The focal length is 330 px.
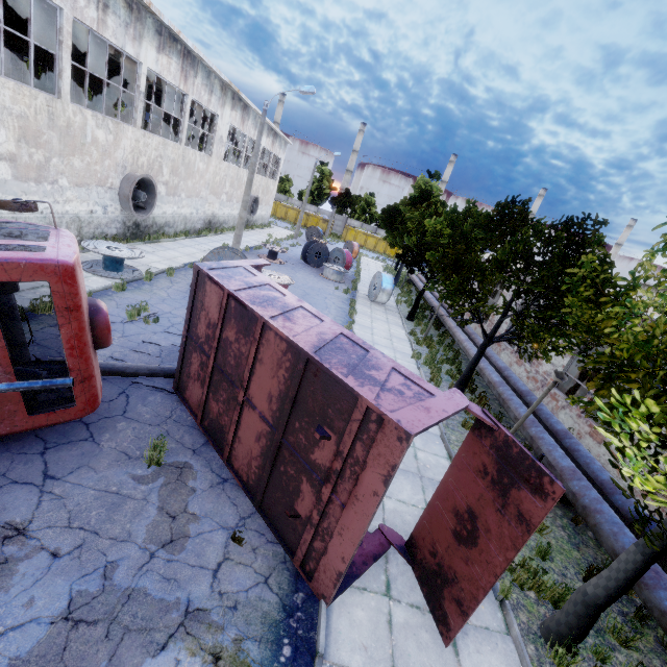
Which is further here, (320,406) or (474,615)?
(474,615)

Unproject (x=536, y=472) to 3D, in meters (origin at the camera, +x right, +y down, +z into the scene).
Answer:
(2.38, 1.63, 3.92)

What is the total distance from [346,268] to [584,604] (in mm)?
24608

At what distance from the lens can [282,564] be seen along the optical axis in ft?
16.6

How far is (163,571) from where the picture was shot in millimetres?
4477

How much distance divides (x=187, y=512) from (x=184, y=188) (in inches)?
841

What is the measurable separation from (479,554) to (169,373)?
7241mm

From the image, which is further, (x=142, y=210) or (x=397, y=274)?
(x=397, y=274)

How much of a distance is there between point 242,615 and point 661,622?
638 cm

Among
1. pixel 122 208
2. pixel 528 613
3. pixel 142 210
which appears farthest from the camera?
pixel 142 210

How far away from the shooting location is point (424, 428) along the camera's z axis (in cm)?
378

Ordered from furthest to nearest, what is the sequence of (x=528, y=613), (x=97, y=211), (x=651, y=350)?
(x=97, y=211) → (x=528, y=613) → (x=651, y=350)

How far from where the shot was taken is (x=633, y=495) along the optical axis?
3621 mm

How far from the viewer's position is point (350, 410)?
13.8 ft

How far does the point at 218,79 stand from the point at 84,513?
81.6 feet

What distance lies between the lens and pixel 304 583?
491cm

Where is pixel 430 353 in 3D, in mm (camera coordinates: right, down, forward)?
(4463, 931, 15273)

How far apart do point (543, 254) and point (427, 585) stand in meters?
8.02

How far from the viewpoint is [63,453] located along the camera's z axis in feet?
18.2

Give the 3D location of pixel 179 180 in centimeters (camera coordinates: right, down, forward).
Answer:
(-946, -939, 2052)

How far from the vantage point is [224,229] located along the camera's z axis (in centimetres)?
2864

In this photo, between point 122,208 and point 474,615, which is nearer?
point 474,615

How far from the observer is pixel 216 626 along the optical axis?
412 cm
